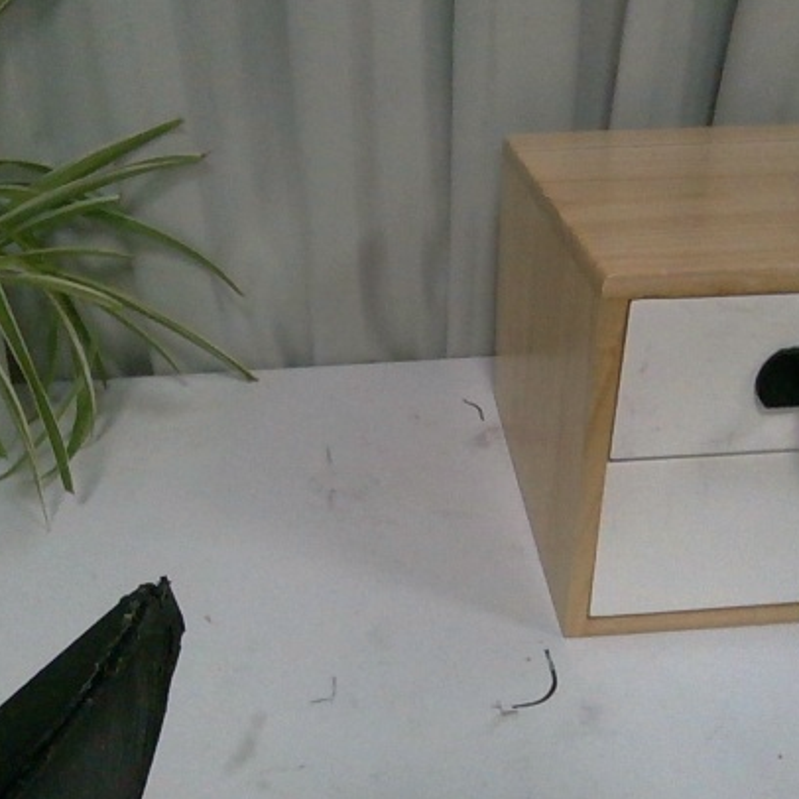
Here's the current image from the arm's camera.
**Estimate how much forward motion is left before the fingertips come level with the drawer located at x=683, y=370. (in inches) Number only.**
8.6

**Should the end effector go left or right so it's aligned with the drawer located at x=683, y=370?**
right

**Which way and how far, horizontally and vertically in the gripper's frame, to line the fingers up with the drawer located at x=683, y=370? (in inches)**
right: 4.4 and down: 3.4

